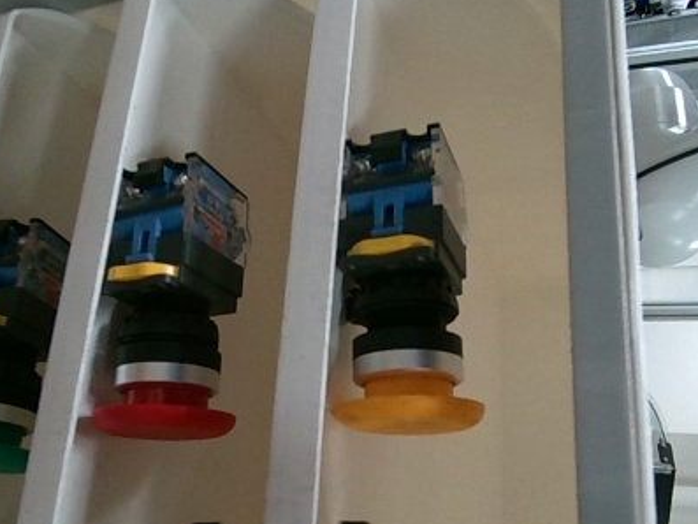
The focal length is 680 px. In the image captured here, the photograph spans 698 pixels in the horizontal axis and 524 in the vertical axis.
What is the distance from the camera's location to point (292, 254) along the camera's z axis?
16.6 cm

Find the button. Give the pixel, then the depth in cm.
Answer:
[405, 336], 17.2 cm

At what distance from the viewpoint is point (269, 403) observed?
0.703 ft

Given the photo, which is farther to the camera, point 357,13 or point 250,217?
point 250,217

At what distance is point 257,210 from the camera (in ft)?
0.775

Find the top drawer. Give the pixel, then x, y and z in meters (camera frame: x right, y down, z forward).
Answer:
(442, 139), at (0.025, -0.033, 0.187)

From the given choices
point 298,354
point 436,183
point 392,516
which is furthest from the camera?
point 392,516

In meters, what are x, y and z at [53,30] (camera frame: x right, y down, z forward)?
(-0.107, -0.083, 0.247)

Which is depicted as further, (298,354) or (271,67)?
(271,67)

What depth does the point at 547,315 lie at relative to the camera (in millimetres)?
250

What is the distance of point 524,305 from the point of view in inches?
9.90

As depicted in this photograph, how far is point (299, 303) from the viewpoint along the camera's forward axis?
16.0 cm

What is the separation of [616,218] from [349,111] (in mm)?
84

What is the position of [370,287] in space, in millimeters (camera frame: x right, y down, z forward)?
(5, 7, 178)

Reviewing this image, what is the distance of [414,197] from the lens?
0.579 feet

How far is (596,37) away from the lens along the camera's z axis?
15.1 cm

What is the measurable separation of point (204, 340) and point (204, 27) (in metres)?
0.110

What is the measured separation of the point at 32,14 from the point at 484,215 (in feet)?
0.577

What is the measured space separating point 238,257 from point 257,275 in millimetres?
22
